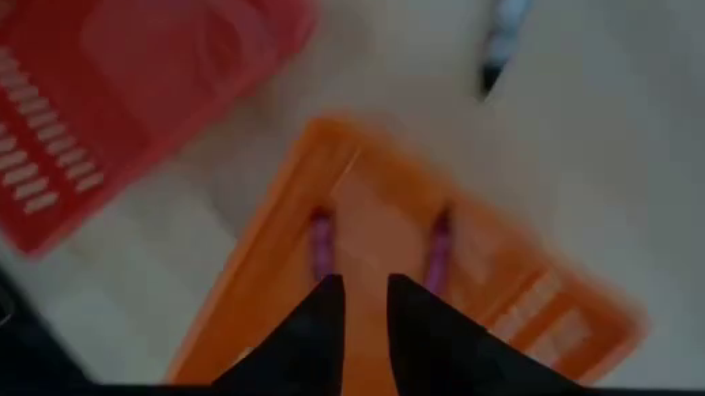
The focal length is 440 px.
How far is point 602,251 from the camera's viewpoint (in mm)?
172

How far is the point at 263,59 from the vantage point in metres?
0.178

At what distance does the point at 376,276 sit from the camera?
190 mm

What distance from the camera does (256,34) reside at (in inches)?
6.96

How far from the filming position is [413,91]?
0.171 meters

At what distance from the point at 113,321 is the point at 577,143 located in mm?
248

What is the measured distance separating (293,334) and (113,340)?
228 millimetres

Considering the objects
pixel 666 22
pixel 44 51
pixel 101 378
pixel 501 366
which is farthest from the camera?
pixel 101 378

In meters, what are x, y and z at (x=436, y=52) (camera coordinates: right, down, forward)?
(0.030, -0.053, 0.166)

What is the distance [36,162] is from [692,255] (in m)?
0.263

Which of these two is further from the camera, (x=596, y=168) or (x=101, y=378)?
(x=101, y=378)

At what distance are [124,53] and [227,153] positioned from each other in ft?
0.208

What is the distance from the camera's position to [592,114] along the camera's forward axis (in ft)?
0.525

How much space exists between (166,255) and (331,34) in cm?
13.6

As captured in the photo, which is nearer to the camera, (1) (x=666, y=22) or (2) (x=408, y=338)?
(2) (x=408, y=338)

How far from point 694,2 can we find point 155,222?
22.9 centimetres

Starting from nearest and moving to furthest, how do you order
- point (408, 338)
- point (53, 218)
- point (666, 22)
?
point (408, 338) < point (666, 22) < point (53, 218)

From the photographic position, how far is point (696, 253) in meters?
0.165

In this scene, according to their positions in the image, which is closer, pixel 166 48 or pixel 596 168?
pixel 596 168

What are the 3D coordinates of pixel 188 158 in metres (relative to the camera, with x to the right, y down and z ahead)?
(-0.076, -0.018, 0.202)

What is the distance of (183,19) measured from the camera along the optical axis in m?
0.182

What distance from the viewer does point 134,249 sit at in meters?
0.225

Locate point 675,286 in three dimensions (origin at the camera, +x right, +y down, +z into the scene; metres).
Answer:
(0.119, 0.033, 0.170)
